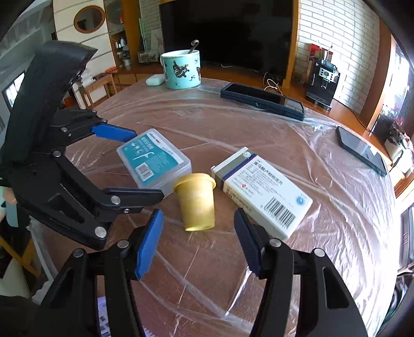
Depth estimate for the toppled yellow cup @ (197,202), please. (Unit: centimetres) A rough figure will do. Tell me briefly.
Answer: About 12cm.
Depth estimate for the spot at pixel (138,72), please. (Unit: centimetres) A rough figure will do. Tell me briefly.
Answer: About 155cm.
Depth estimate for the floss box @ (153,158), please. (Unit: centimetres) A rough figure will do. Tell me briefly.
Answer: About 15cm.
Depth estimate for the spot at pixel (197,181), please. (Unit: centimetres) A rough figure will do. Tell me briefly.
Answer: About 12cm.
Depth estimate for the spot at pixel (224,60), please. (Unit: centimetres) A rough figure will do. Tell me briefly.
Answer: About 114cm.
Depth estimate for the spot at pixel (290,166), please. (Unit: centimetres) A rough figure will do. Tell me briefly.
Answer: About 17cm.
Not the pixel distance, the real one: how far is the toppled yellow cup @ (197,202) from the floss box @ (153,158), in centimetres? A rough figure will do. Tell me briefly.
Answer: Straight line: 7cm.
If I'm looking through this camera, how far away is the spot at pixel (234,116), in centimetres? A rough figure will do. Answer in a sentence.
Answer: The spot at pixel (234,116) sits about 23cm away.
